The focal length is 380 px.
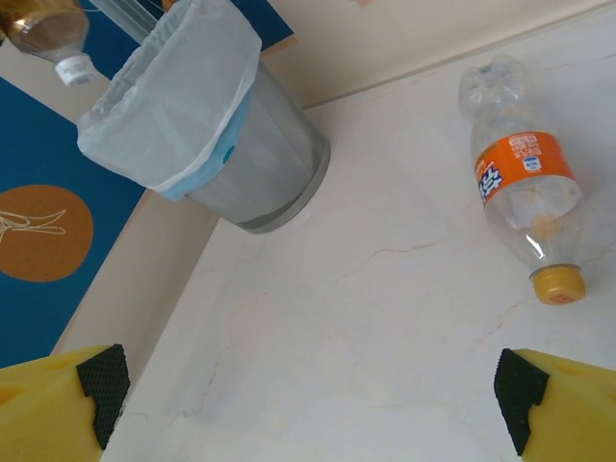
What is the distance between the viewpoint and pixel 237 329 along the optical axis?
536 mm

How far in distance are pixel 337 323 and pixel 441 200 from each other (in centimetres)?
17.8

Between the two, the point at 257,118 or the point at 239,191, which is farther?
the point at 239,191

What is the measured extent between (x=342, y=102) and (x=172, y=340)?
0.503m

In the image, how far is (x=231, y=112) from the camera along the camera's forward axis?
0.453 meters

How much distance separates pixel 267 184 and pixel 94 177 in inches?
13.88

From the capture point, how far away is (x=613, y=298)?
0.882ft

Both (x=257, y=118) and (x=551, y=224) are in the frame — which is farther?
(x=257, y=118)

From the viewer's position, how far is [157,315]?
744mm

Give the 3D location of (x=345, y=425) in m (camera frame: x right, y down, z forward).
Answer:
(0.037, 0.184, 0.356)

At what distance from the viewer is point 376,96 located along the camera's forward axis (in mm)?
600

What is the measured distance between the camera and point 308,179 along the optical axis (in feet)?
1.867

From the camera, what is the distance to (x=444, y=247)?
1.254 feet

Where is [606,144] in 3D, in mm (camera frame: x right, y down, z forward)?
(262, -75, 325)

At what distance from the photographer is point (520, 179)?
0.286 meters

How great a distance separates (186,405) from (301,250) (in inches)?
10.72

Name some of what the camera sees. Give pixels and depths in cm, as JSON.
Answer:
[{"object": "bin", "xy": [260, 164], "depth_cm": 51.0}, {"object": "table", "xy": [414, 212], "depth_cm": 43.0}]

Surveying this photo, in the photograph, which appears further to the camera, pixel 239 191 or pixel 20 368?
pixel 239 191
